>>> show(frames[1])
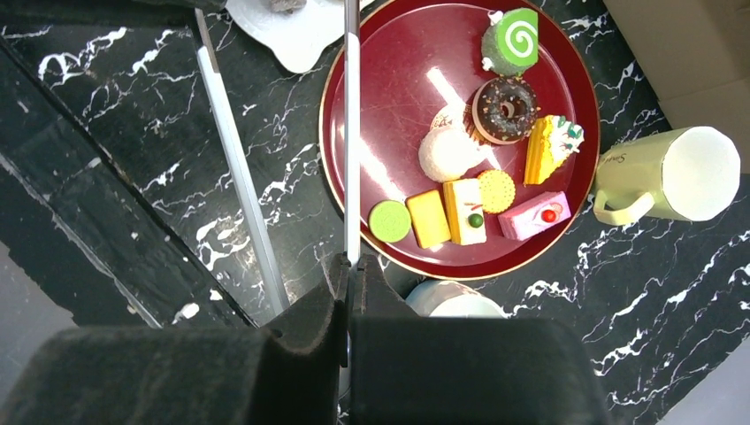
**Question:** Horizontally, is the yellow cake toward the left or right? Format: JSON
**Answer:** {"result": "right"}

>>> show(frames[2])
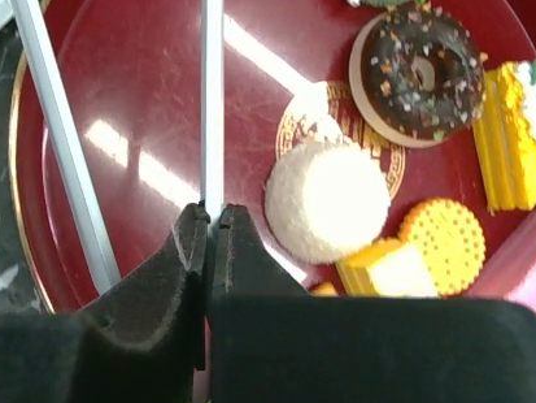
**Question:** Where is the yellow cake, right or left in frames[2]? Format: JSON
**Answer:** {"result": "right"}

